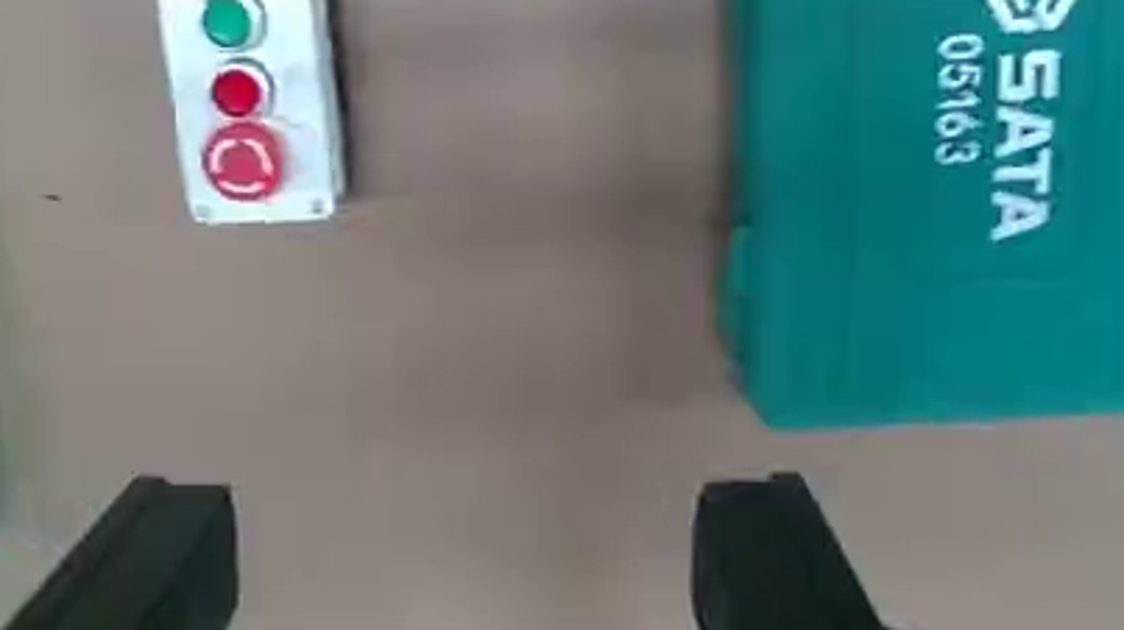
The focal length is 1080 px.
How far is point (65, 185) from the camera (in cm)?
59.8
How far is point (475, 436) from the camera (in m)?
0.636
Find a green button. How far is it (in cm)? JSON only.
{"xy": [232, 15], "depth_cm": 48.8}
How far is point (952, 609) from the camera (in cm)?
66.4
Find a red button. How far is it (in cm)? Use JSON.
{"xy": [244, 154], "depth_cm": 50.1}
